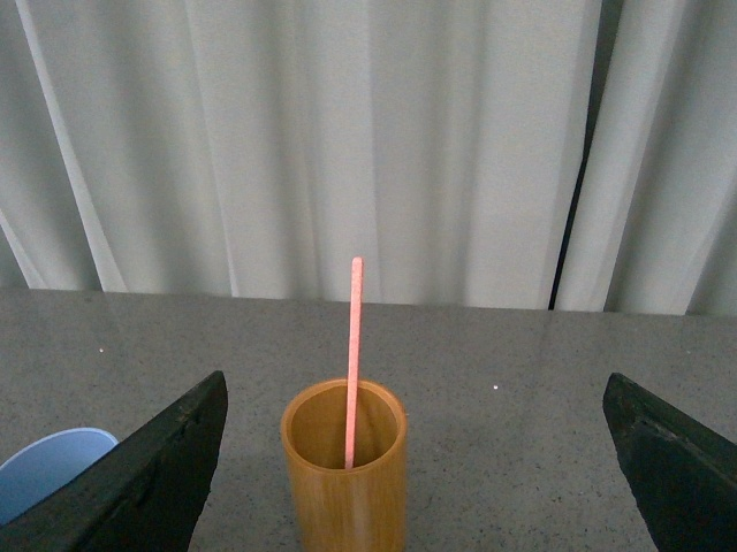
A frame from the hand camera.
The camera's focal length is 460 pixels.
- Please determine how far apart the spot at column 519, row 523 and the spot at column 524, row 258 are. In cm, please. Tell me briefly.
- Close to 33.7cm.
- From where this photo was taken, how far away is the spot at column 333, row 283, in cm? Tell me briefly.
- 66.8cm, roughly.
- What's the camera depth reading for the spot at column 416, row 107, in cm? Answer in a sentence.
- It's roughly 52.9cm from the lens.
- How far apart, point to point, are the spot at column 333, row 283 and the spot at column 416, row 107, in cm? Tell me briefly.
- About 26.9cm apart.
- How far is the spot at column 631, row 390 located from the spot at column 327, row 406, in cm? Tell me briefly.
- approx 25.4cm
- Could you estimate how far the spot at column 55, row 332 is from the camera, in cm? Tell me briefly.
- Depth: 60.8cm.
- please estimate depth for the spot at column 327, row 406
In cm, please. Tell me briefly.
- Roughly 32.3cm.
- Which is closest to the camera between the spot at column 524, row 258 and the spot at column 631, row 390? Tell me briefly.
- The spot at column 631, row 390, I think.
